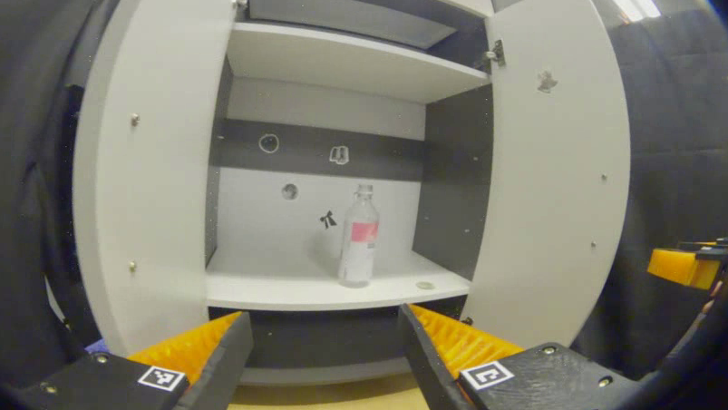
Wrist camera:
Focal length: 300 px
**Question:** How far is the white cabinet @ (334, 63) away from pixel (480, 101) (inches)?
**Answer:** 12.5 inches

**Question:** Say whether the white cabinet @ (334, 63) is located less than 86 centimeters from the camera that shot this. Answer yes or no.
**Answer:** Yes

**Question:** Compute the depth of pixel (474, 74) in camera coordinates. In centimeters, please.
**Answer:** 49.2 centimeters

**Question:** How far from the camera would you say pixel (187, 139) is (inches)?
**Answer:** 9.6 inches

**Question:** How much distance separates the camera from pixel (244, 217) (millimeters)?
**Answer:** 638 millimeters

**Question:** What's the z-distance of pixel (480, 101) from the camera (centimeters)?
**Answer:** 54.8 centimeters

